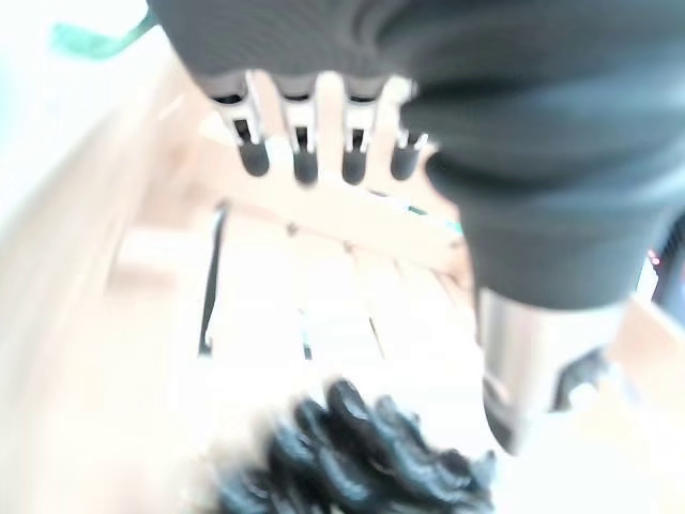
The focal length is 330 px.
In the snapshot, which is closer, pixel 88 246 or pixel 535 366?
pixel 535 366

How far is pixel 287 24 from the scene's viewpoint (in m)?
0.057

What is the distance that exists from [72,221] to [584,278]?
0.636ft

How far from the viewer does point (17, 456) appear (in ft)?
0.396

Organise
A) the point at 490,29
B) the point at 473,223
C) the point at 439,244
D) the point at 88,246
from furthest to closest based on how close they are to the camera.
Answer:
the point at 439,244
the point at 88,246
the point at 473,223
the point at 490,29

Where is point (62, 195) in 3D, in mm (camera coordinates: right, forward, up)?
(-124, 145, 35)

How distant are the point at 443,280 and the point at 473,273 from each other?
0.327m

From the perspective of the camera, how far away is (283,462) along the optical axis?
128 millimetres

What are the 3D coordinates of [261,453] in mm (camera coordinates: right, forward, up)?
(-36, 137, -72)

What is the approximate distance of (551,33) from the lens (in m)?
0.038

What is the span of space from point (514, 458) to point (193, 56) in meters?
0.247

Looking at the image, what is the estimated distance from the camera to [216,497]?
0.397 feet

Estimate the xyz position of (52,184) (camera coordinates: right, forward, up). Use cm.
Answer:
(-12.3, 13.8, 3.8)

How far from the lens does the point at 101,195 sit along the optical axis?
0.574 ft

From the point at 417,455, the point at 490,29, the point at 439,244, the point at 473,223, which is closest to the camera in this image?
the point at 490,29

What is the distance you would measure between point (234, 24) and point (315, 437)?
0.130 meters

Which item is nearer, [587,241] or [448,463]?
[587,241]

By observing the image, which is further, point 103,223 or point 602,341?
point 103,223

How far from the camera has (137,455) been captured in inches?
5.42

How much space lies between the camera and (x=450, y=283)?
39.0cm

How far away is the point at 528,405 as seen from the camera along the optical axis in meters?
0.085

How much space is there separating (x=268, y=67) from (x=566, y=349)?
0.086 m

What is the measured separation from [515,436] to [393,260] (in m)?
0.290
